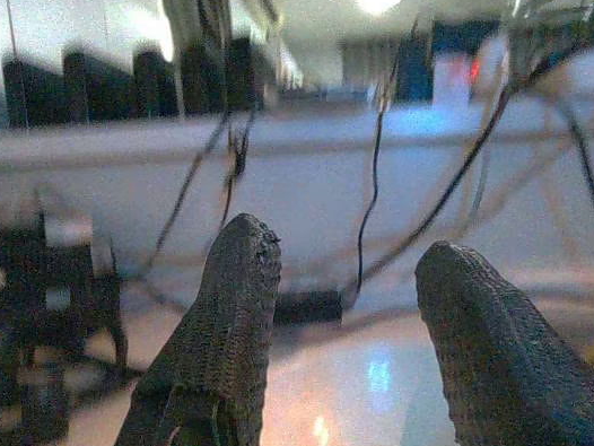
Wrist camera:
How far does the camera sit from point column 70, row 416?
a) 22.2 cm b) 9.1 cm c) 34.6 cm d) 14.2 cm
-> c
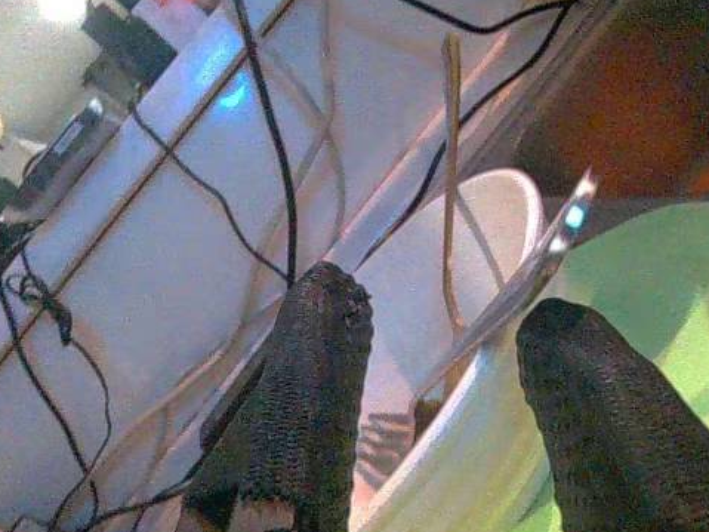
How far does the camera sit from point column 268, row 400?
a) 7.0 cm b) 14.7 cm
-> a
